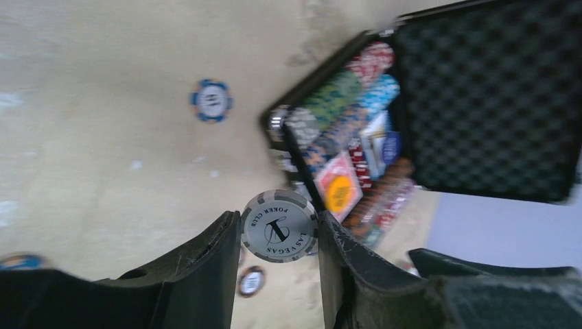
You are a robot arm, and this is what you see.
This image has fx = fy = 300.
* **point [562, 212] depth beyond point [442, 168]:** 4.1 inches
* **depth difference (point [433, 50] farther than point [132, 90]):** 5.7 inches
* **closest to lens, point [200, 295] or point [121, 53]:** point [200, 295]
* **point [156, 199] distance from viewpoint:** 10.0 inches
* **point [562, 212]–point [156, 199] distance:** 29.2 inches
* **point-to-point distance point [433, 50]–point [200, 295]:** 15.6 inches
